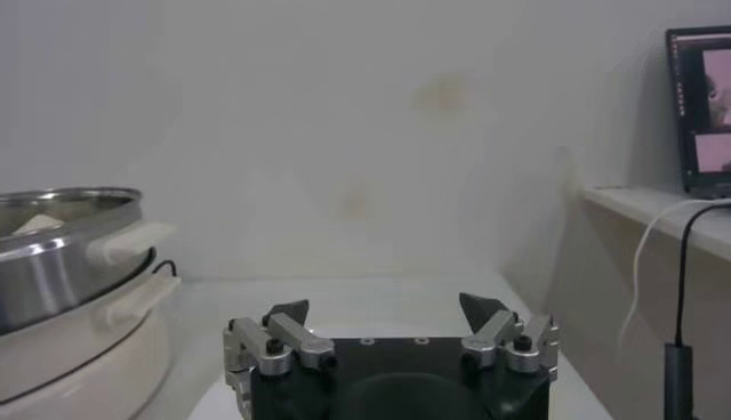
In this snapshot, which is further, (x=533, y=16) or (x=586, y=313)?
(x=586, y=313)

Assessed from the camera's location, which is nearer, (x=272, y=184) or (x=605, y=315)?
(x=272, y=184)

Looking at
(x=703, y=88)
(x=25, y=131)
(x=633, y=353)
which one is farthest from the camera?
(x=633, y=353)

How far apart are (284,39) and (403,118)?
22.6 cm

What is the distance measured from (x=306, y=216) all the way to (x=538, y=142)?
41.9cm

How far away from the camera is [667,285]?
0.687 metres

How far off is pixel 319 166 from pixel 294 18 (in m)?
0.233

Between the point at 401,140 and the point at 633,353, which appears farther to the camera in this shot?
the point at 633,353

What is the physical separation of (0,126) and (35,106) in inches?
3.19

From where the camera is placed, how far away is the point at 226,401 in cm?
38.5

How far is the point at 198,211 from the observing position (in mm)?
675

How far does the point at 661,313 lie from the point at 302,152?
73.5cm

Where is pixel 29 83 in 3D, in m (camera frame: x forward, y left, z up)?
(0.631, 0.574, 0.226)

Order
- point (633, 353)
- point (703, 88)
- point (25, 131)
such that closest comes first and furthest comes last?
point (703, 88)
point (25, 131)
point (633, 353)

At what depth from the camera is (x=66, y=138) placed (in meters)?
0.663

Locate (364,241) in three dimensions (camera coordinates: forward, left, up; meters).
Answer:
(0.685, 0.006, -0.044)

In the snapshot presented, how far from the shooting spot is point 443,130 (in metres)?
0.629

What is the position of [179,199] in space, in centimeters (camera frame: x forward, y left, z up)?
(67.0, 33.7, 3.2)

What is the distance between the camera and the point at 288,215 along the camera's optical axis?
2.211 feet

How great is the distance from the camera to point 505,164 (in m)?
0.644

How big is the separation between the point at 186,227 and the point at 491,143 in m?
0.561

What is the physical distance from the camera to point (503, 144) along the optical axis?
635 mm

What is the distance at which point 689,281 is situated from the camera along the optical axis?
66.4 centimetres
